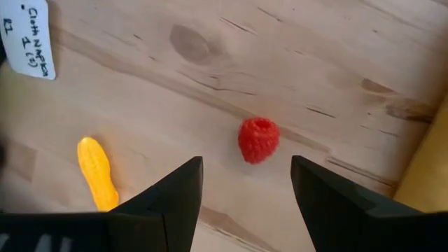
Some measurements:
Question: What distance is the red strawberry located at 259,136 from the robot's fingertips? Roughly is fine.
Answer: Something like 2 cm.

